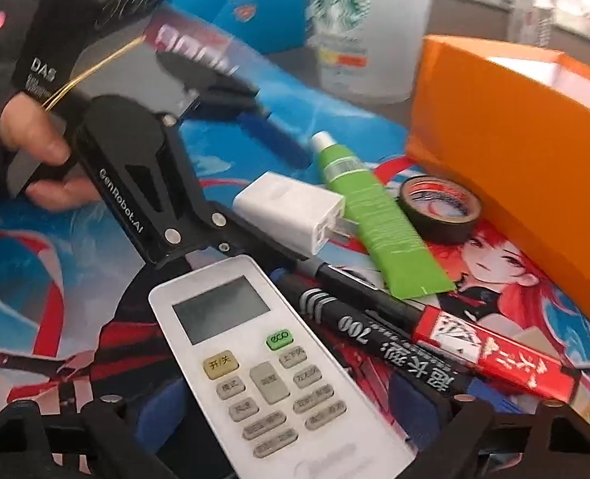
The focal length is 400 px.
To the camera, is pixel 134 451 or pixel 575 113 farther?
pixel 575 113

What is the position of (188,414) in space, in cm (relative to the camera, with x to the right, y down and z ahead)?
(-4.2, 6.9, 14.5)

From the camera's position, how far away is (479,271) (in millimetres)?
214

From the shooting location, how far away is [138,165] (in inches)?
6.44

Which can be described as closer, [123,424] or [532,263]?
[123,424]

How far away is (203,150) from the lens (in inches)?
12.87

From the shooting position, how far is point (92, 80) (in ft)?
0.559

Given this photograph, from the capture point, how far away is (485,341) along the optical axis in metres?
0.152

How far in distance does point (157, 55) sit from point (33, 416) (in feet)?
0.712

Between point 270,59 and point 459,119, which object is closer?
point 459,119

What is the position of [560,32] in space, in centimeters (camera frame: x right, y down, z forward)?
(33.3, -27.4, 38.0)

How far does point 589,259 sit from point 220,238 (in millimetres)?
192

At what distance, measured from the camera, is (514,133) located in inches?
8.15

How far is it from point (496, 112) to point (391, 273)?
122 millimetres

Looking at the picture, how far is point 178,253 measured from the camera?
0.157m

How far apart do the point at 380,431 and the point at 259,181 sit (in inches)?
6.54

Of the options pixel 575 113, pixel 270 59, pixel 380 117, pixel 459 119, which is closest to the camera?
pixel 575 113

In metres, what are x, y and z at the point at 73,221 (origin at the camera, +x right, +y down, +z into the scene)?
(-0.155, -0.016, 0.253)

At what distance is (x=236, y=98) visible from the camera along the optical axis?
0.836 ft

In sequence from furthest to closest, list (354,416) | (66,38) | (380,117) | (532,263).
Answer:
(380,117) → (532,263) → (66,38) → (354,416)

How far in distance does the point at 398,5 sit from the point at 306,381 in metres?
0.373

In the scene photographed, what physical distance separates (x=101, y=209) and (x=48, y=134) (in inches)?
3.07

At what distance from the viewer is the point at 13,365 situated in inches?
6.28
